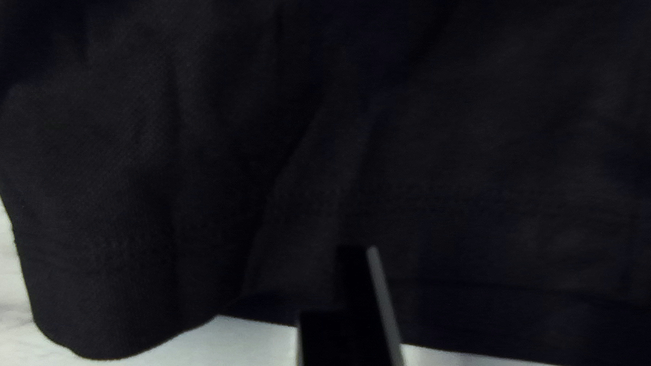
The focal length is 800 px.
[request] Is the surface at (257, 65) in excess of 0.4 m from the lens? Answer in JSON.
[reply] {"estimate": false}
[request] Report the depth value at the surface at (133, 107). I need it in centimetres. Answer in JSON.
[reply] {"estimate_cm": 15.7}
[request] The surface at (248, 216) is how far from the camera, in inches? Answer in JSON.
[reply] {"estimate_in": 6.9}
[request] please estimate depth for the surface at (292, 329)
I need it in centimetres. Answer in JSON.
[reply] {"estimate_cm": 21.2}
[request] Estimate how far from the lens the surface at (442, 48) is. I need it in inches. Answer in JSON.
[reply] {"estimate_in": 6.8}
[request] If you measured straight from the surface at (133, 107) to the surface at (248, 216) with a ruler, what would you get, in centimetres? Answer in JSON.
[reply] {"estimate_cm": 3.5}
